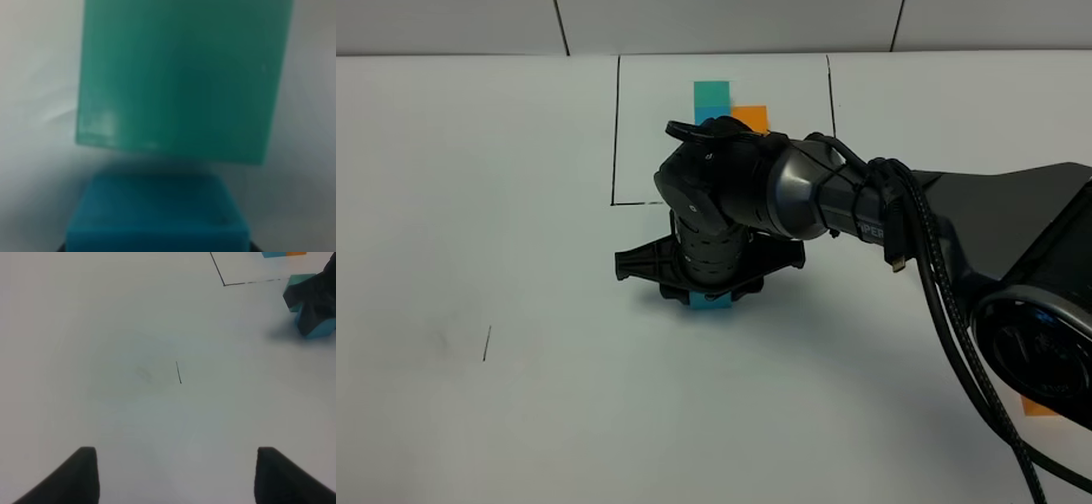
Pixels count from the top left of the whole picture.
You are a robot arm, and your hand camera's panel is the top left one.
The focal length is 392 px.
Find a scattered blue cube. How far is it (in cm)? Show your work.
Pixel: (156, 240)
Edge pixels: (66, 241), (249, 241)
Span in pixels = 249 - 66 = 183 px
Real span: about 4.6 cm
Depth = focal length * real span / span in pixels = 392 * 4.6 / 183 = 9.9 cm
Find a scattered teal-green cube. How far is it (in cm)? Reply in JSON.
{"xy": [182, 78], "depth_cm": 9.5}
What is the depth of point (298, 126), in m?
0.127
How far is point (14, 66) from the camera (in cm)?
12.6
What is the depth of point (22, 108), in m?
0.128
